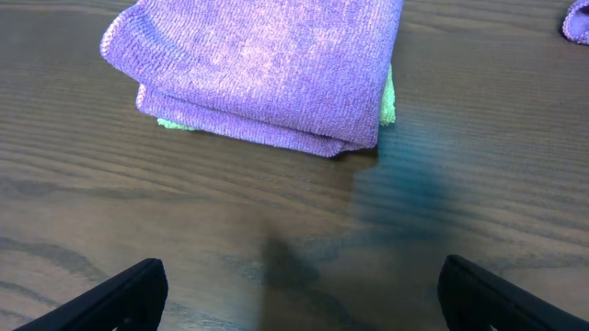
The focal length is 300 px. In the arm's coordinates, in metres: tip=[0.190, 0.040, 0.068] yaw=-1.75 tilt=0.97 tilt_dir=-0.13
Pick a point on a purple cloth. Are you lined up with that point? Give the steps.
Purple cloth: pixel (260, 72)
Where the gripper would land, going straight down: (303, 297)
Offset right in the picture ≈ -0.018 m
Offset up in the picture ≈ 0.097 m
Picture right, in the arm's axes = (cos(yaw), sin(yaw)) = (cos(-1.75), sin(-1.75)) = (-0.178, -0.984)
Picture up, in the arm's axes = (-sin(yaw), cos(yaw)) = (0.984, -0.178)
Move = offset right · picture right + offset up · picture up = -0.018 · (-0.178, -0.984) + 0.097 · (0.984, -0.178) = (0.099, 0.000) m
New position = tip + move = (0.190, 0.040) + (0.099, 0.000) = (0.289, 0.040) m
Length of the move = √(0.099² + 0.000²) = 0.099 m
Lined up (within 0.02 m)? 0.099 ≥ 0.02, so no
